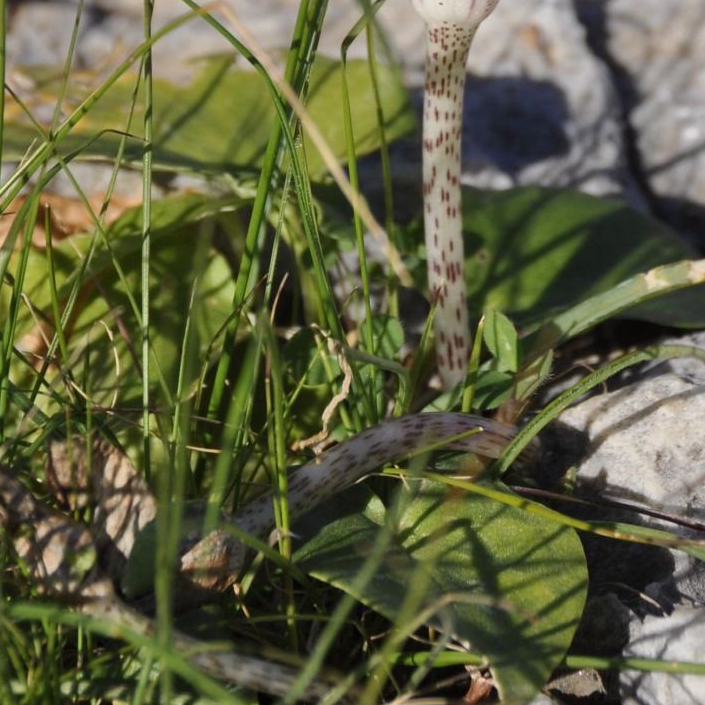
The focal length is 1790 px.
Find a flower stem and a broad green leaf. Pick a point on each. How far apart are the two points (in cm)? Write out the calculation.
Flower stem: at (445, 196), depth ≈ 36.9 cm
Broad green leaf: at (459, 574), depth ≈ 33.3 cm
Difference in the image plane ≈ 7.0 cm
Depth difference = 36.9 - 33.3 = 3.6 cm
Straight-line distance = √(difference in the image plane² + depth difference²) = √(7.0² + 3.6²) = 7.9 cm
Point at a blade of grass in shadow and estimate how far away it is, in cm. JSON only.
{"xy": [273, 144], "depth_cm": 34.6}
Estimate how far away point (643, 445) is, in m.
0.36
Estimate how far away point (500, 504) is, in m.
0.35
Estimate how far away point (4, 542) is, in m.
0.32
